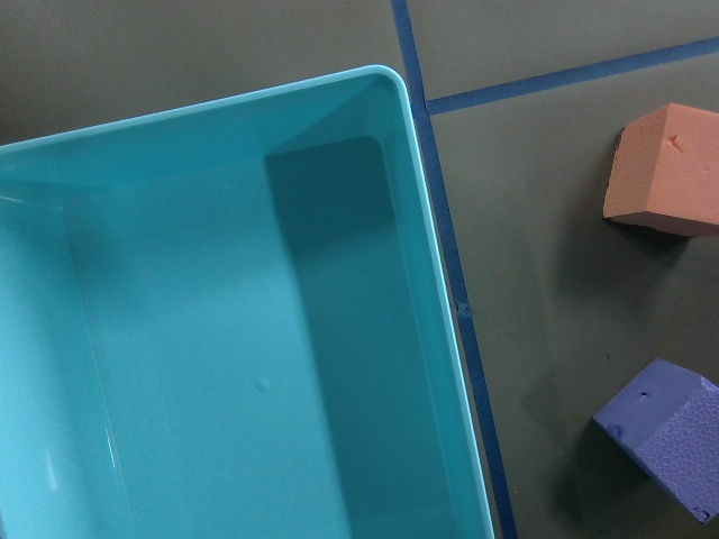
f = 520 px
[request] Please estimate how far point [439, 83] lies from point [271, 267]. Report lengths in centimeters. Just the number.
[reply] 16.2
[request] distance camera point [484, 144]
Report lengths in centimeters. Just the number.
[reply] 33.8
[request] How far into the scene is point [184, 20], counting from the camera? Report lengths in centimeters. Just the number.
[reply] 33.9
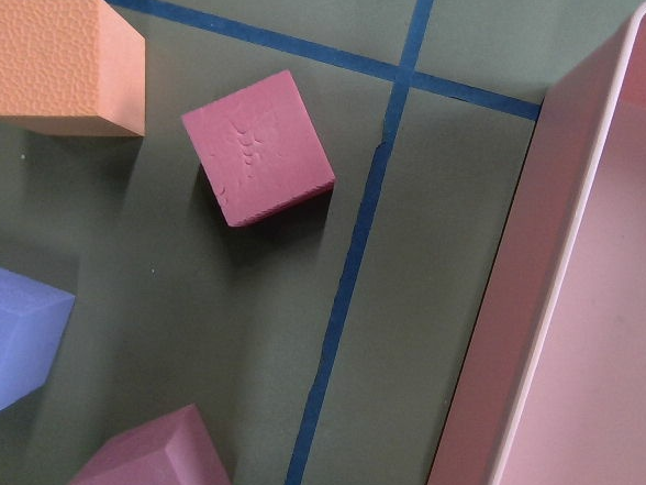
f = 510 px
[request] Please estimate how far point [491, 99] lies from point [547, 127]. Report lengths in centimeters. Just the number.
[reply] 3.9
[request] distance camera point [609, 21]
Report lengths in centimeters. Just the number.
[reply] 29.6
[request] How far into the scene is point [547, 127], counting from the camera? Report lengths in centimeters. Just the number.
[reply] 27.6
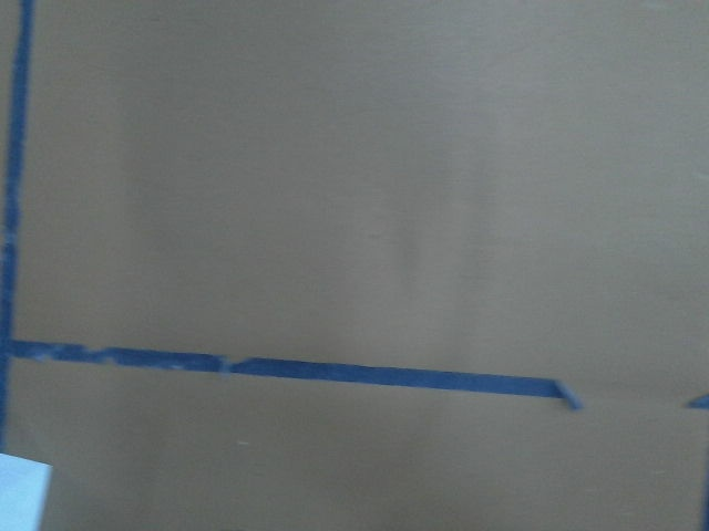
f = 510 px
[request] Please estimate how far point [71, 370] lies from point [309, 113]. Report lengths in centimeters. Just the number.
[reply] 19.6
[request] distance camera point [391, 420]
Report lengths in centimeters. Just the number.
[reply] 28.4
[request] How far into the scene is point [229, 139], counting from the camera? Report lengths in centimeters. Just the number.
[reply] 28.8
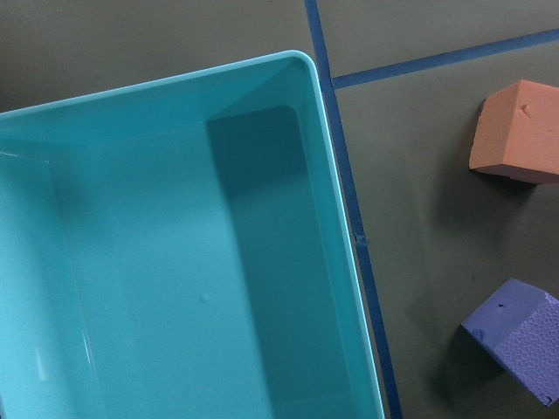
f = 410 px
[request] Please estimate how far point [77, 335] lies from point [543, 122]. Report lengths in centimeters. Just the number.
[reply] 40.0
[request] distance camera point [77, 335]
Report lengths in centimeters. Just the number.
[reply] 34.5
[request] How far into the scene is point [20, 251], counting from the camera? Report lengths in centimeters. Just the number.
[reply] 30.2
